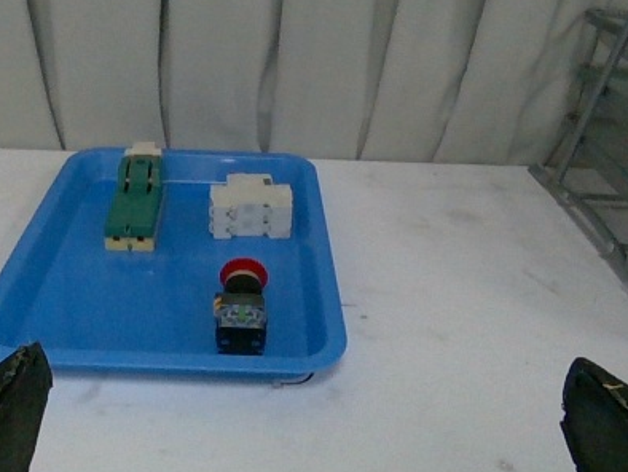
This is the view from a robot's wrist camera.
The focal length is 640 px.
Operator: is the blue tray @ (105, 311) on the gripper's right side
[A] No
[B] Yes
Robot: A
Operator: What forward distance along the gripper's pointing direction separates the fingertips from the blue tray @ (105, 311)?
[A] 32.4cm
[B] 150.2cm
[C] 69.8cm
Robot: A
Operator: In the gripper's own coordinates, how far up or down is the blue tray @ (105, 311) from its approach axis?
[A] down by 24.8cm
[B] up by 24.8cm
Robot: A
